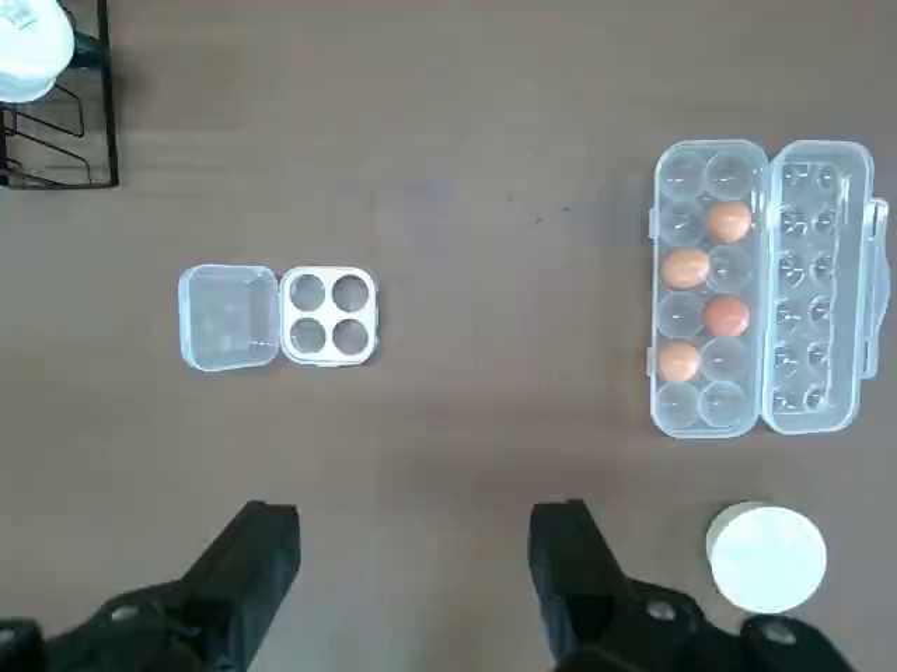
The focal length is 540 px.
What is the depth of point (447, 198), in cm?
58.9
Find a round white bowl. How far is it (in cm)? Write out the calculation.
Position in the image: (764, 557)
Edge pixels: (707, 557), (826, 557)
Size in the image = 826 - 707 = 119 px
Physical size ~ 12.7 cm
Depth = focal length * physical size / size in the image = 540 * 12.7 / 119 = 57.6 cm
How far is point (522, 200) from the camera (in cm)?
58.6
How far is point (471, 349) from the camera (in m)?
0.605
